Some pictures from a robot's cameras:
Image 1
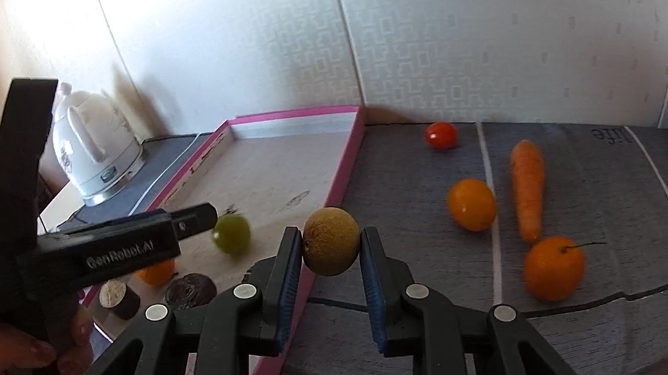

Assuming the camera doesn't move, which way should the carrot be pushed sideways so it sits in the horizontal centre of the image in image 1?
Left.
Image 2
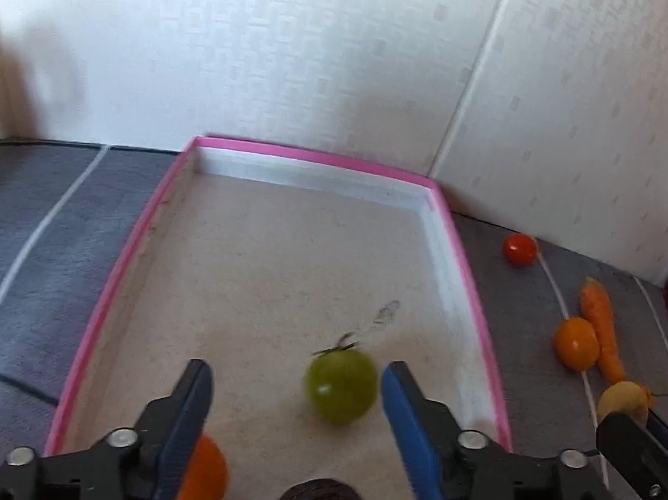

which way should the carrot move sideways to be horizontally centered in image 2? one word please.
Left.
